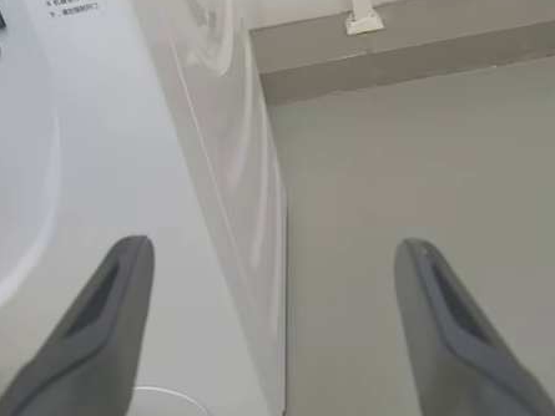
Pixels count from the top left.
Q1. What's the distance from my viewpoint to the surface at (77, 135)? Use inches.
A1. Approximately 14.5in.

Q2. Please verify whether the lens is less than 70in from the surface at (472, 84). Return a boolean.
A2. true

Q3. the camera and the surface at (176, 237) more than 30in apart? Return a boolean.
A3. false

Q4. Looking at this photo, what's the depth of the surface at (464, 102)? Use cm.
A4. Close to 103.1cm.

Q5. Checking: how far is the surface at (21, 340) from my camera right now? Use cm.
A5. Depth: 48.0cm.

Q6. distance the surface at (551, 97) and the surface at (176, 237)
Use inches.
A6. I get 31.7in.

